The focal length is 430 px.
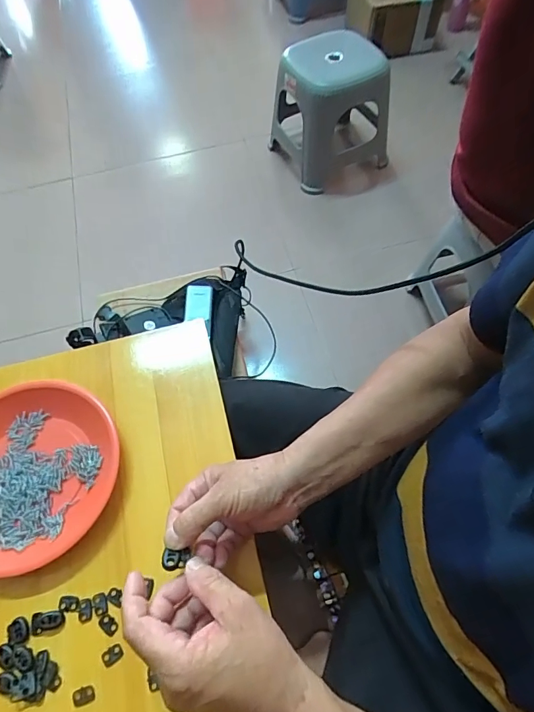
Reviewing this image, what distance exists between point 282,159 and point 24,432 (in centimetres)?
135.5

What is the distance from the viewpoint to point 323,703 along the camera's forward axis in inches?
10.81

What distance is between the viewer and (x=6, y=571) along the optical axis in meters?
0.400

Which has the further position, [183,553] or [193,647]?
[183,553]

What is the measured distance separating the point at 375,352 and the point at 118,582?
95.3 centimetres

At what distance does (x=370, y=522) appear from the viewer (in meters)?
0.448

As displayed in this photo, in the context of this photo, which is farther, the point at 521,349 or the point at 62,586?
the point at 62,586

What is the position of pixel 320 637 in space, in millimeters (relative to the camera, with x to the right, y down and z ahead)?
(94, 498, 757)

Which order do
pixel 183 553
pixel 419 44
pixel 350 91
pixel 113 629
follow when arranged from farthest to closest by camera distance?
pixel 419 44, pixel 350 91, pixel 113 629, pixel 183 553

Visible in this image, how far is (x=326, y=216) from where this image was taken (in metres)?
1.454

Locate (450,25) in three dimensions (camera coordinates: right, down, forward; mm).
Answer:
(813, -1464, 1893)

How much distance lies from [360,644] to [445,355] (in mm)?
309

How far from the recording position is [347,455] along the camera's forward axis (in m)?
0.385

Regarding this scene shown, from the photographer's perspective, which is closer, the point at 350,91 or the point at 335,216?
the point at 350,91

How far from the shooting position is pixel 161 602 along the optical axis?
0.332 metres

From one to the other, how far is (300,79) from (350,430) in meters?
1.211

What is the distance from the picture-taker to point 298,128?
5.111 ft

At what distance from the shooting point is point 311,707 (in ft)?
0.893

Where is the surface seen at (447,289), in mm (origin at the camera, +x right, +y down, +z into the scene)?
(512, -189, 1210)

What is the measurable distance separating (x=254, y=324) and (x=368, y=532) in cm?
73.0

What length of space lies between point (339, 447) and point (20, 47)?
8.716 feet

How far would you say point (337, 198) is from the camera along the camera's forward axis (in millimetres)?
1449

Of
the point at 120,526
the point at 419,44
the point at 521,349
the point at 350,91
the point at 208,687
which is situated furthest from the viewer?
the point at 419,44
